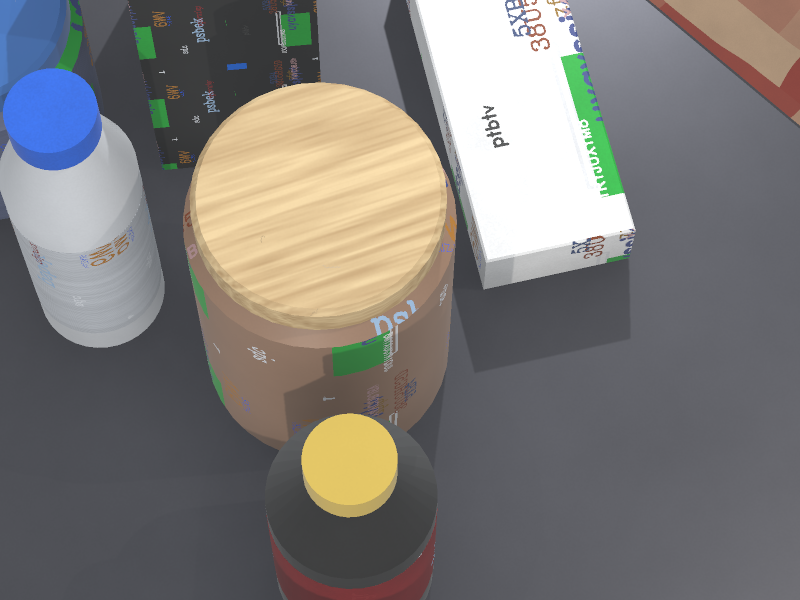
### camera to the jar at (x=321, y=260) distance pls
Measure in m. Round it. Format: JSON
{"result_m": 0.76}

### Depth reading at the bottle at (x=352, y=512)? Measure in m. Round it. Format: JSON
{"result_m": 0.75}

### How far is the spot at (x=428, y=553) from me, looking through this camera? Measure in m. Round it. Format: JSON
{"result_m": 0.80}

